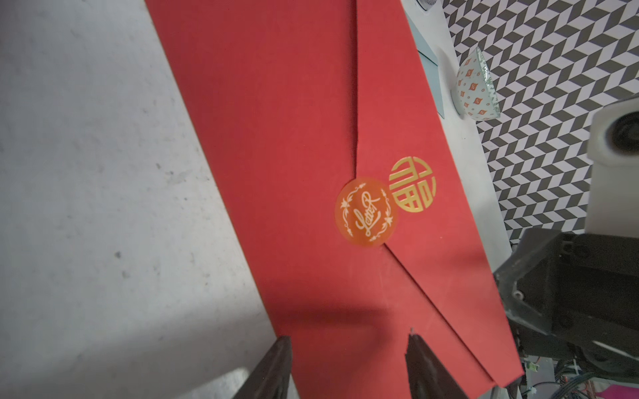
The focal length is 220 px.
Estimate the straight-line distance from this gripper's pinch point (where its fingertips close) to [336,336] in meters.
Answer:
0.012

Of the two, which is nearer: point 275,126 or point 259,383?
point 259,383

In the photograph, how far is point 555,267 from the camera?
0.151 m

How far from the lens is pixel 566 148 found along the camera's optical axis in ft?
1.569

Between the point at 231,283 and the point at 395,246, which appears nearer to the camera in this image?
the point at 231,283

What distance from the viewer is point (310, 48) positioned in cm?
10.4

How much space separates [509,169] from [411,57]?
580 millimetres

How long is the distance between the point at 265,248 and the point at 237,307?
0.024m

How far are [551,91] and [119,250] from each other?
0.716 metres

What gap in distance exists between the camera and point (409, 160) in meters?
0.111

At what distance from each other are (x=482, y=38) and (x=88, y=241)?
758mm

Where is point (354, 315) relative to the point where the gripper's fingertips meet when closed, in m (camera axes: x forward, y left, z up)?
(0.013, -0.007, 0.005)

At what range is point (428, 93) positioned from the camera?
11.2 cm

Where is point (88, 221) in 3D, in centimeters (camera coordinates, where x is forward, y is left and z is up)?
(6.6, 7.5, -0.2)

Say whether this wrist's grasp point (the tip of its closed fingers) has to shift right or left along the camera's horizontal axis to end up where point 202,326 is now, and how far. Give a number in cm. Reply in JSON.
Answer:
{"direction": "left", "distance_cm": 5.0}

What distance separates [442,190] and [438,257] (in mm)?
32

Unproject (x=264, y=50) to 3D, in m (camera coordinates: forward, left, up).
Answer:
(0.100, 0.033, 0.069)

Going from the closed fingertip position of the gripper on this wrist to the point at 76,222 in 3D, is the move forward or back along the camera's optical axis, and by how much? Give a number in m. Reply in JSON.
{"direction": "back", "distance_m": 0.030}

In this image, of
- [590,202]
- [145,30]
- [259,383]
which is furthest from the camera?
[590,202]

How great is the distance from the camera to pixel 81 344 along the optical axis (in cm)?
6.1

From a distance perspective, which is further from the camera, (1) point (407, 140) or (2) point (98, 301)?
(1) point (407, 140)

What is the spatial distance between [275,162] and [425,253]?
0.274ft

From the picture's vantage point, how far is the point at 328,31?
4.14 inches

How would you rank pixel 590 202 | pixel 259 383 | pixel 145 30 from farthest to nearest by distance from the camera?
pixel 590 202 → pixel 145 30 → pixel 259 383

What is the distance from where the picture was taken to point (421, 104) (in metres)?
0.111

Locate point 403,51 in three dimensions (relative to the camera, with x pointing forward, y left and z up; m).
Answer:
(0.109, -0.032, 0.075)

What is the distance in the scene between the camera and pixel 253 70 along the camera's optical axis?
0.099 metres
